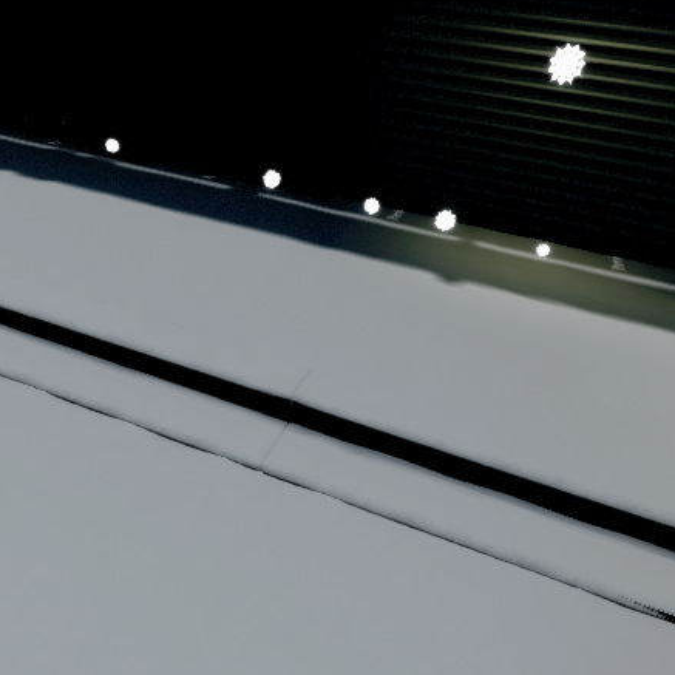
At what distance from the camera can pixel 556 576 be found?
2349 mm

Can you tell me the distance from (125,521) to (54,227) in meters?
3.48

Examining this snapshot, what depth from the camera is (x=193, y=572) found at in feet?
7.15

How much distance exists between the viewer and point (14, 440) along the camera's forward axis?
8.93 ft

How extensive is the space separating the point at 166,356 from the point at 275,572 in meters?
1.59

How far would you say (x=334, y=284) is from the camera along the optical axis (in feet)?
14.4

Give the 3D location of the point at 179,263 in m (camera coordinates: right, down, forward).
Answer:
(-1.38, -0.63, 4.38)

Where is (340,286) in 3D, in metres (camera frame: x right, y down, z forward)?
(0.02, -0.42, 4.37)

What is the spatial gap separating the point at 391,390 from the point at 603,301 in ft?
9.07

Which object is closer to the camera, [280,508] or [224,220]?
[280,508]

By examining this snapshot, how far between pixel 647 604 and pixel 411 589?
1122mm

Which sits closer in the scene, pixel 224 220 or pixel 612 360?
pixel 612 360

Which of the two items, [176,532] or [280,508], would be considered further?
[280,508]

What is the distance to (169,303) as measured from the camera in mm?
3768

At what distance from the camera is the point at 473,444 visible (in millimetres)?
2761

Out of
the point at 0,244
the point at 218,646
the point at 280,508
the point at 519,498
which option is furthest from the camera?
the point at 0,244

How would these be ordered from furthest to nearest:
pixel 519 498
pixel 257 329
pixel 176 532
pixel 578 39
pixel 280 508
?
pixel 578 39, pixel 257 329, pixel 519 498, pixel 280 508, pixel 176 532

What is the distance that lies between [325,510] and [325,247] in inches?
124

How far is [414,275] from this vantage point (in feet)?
15.7

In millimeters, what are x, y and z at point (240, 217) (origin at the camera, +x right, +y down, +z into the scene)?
(-1080, -1298, 5604)

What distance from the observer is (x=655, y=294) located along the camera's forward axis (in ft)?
16.7

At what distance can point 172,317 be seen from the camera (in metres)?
3.60

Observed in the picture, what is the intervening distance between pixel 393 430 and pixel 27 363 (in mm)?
2438
